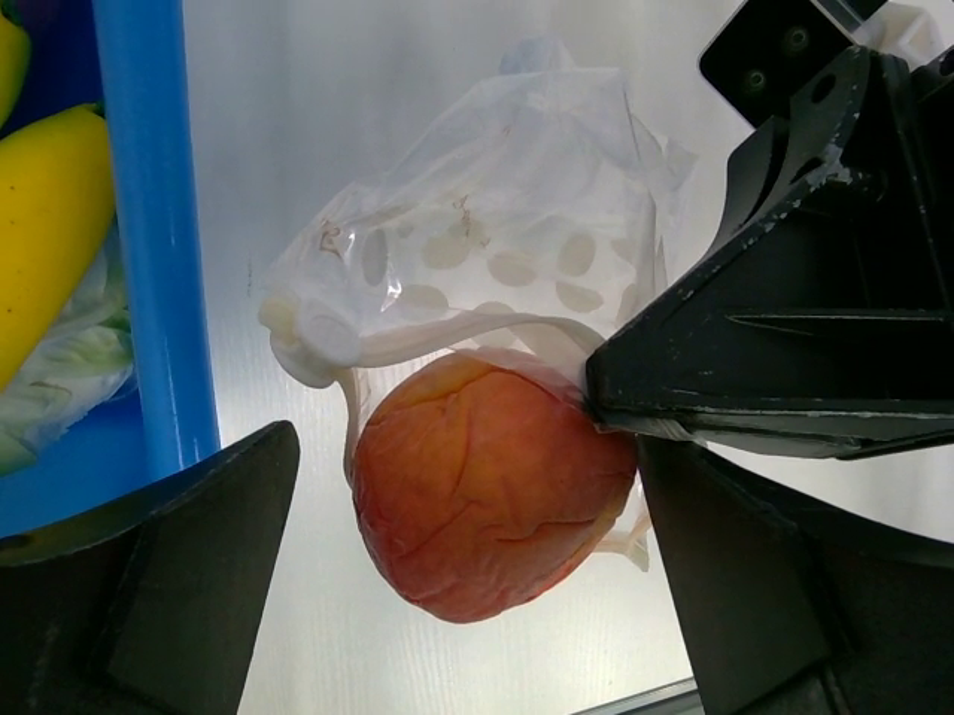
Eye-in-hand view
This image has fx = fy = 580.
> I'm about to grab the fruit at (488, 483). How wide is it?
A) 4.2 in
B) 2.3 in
B
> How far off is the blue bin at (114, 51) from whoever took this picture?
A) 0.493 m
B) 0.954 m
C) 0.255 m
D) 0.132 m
D
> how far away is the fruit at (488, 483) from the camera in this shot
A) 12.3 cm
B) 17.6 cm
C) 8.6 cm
A
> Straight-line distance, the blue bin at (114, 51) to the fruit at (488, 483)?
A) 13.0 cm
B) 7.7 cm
A
